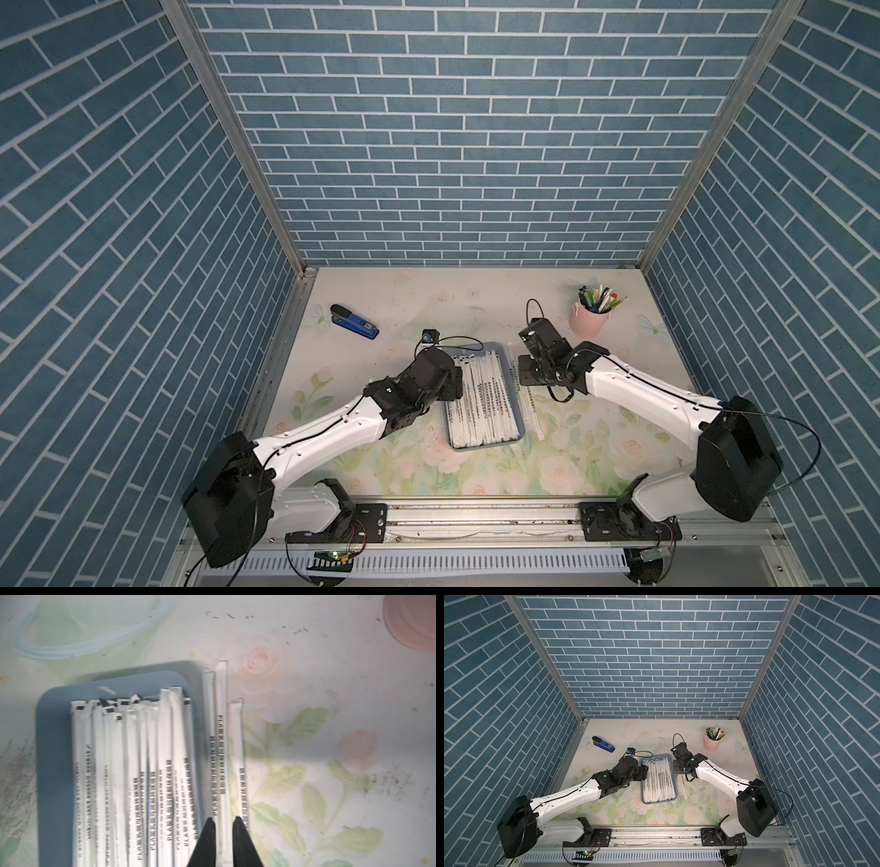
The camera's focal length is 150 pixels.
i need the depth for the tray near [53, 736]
19 centimetres

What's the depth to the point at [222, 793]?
19 centimetres

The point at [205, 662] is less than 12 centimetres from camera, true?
no

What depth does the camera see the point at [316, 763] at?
18 centimetres

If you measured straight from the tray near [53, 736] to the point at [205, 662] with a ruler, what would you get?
21 centimetres

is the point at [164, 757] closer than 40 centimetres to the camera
yes

